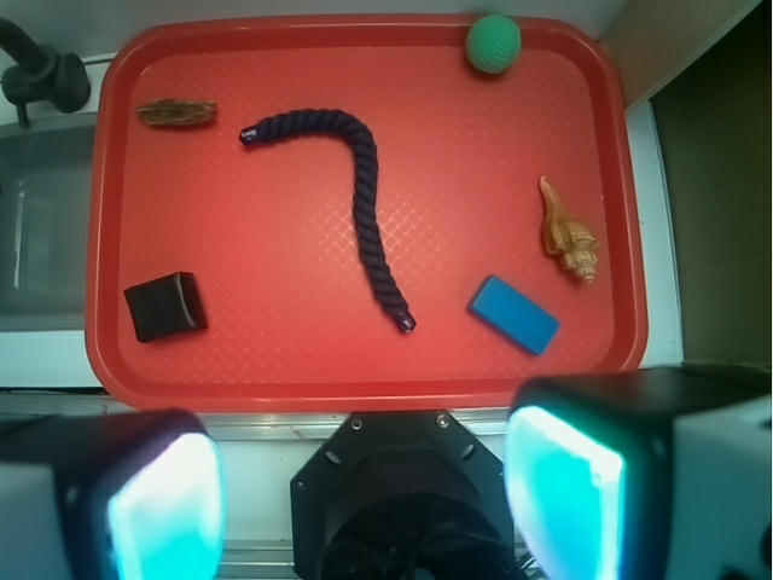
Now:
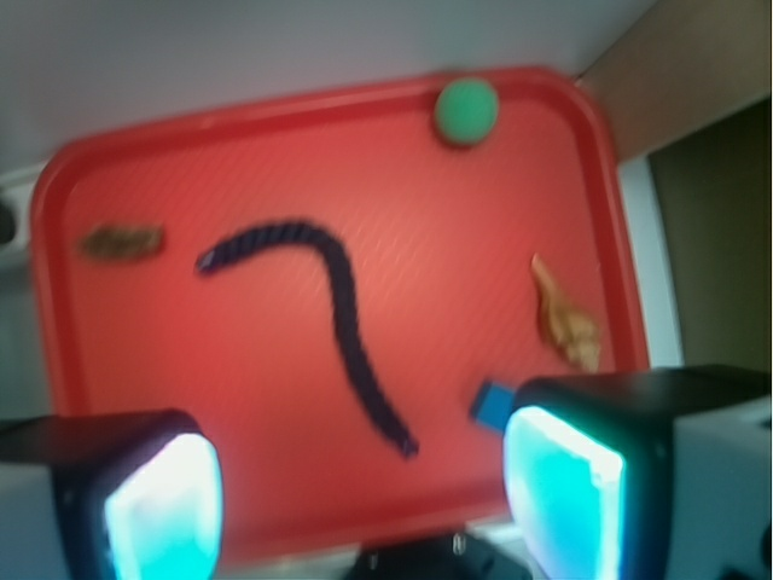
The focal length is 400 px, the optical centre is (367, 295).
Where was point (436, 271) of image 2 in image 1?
[452, 175]
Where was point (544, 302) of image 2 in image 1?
[548, 215]
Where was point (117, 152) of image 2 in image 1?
[190, 42]
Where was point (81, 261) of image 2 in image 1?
[139, 126]
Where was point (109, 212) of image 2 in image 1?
[172, 89]
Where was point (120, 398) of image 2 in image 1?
[147, 246]
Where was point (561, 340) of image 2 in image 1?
[560, 244]
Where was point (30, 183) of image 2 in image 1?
[110, 61]
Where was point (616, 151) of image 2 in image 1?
[624, 98]
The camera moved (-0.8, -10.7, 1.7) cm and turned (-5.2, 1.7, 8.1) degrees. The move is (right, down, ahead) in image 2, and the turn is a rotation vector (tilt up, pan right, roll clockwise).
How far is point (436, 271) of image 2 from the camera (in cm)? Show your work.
In image 1: (452, 175)
Lens distortion: small
Corrected for the turn = (452, 175) rotated by (5.2, -1.7, -8.1) degrees = (422, 125)
Parallax in y = 125 - 271 = -146 px
Pixels from centre = 125 - 295 = -170 px
Depth = (focal length · move down - pixels from centre · move ahead) / parallax = (400 · (-10.7) - (-170) · 1.7) / (-146) = (-4280 - (-289)) / (-146) = -3991 / (-146) = 27.3 cm
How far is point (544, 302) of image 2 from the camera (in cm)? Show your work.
In image 1: (548, 215)
Lens distortion: small
Corrected for the turn = (548, 215) rotated by (5.2, -1.7, -8.1) degrees = (523, 153)
Parallax in y = 153 - 302 = -149 px
Pixels from centre = 153 - 295 = -142 px
Depth = (focal length · move down - pixels from centre · move ahead) / parallax = (400 · (-10.7) - (-142) · 1.7) / (-149) = (-4280 - (-241.4)) / (-149) = -4038.6 / (-149) = 27.1 cm
